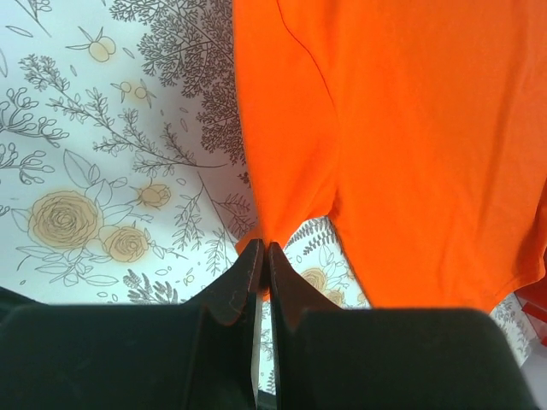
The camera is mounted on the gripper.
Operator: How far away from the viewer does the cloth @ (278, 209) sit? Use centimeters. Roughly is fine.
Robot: It's about 27 cm away.
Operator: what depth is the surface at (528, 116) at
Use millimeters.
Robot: I'd say 377 mm.
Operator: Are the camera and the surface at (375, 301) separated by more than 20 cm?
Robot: Yep.
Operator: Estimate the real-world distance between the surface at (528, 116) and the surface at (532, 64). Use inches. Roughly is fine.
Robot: I'd say 2 in.
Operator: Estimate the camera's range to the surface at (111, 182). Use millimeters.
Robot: The depth is 214 mm.
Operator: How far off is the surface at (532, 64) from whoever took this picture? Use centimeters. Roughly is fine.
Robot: I'd estimate 35 cm.
